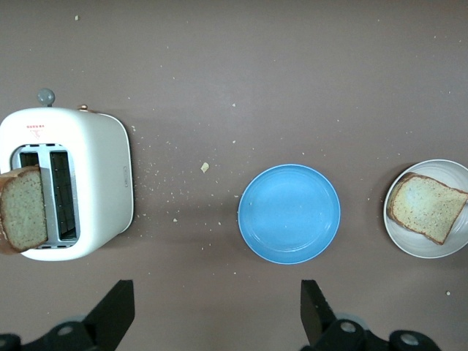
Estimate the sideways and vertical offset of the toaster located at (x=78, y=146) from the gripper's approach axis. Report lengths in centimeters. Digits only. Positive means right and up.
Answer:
(-20.8, 8.7)
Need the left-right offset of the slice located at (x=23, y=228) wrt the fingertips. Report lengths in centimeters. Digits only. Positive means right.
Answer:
-26.3
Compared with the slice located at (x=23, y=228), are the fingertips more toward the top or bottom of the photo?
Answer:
bottom
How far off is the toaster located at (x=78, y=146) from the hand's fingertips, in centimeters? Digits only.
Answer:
32.4
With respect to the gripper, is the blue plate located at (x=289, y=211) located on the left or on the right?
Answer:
right
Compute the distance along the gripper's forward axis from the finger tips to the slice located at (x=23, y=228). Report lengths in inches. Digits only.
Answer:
7.7
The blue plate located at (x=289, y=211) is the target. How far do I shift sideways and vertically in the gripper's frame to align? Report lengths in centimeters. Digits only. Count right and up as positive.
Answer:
(11.6, -3.8)
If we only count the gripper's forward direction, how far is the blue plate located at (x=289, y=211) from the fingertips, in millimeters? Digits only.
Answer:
398
